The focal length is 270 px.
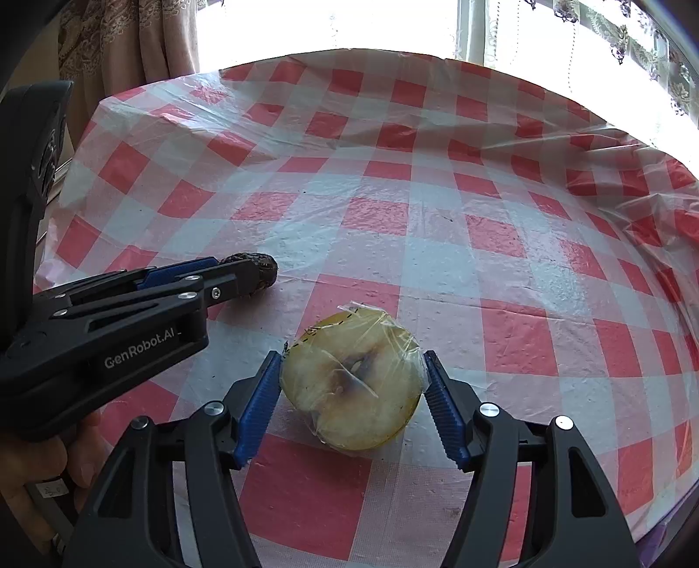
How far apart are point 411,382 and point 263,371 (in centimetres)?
5.6

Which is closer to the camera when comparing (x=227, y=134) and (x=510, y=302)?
(x=510, y=302)

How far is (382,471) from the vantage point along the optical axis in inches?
4.06

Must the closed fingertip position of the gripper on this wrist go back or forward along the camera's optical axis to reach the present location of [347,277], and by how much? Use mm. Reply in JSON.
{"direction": "forward", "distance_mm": 55}

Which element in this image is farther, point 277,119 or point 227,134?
point 277,119

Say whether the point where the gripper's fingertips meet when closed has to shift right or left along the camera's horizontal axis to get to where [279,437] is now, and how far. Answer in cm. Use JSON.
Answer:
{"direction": "left", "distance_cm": 3.6}

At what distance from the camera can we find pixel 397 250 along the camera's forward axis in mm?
203

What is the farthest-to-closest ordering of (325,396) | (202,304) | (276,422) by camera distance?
(276,422), (325,396), (202,304)

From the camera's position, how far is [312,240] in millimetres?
212

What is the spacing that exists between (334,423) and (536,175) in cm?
46.0

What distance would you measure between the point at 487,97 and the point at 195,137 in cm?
47.4

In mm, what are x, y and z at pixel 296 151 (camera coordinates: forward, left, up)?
(350, 80, 201)

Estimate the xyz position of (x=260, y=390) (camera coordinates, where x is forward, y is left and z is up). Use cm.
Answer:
(8.3, 3.1, -3.4)

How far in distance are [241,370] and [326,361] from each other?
0.06 meters

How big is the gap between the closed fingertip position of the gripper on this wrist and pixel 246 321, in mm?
76

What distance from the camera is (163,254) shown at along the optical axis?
0.688 ft

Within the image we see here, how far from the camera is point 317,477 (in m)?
0.10

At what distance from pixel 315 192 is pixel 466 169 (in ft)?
0.71

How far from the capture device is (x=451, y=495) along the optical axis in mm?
92

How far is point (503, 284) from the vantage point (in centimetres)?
17.9

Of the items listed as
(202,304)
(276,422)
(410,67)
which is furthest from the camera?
(410,67)

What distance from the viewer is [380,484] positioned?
0.10 metres

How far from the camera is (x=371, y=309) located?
12.2cm

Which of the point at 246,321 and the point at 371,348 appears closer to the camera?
the point at 371,348

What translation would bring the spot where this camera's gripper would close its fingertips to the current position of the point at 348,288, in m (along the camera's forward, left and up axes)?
(0.049, 0.003, 0.037)

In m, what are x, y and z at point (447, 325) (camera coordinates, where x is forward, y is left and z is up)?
(0.156, -0.059, -0.022)

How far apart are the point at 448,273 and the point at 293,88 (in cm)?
42.1
